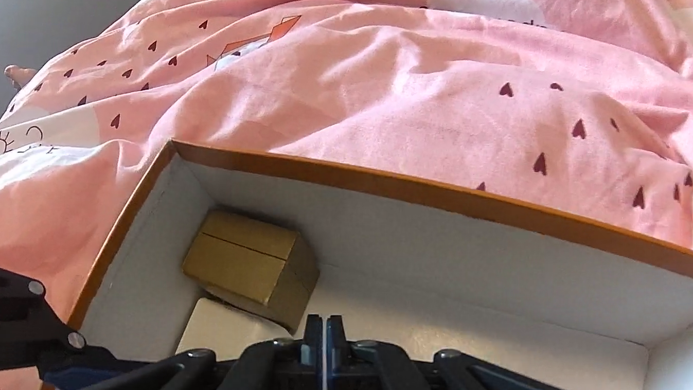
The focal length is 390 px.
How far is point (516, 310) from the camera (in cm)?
20.3
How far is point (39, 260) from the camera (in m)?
0.257
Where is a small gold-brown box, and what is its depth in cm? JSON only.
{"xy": [260, 267], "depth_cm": 20.0}
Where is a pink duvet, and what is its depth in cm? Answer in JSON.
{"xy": [512, 46], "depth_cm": 31.3}
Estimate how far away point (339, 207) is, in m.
0.175
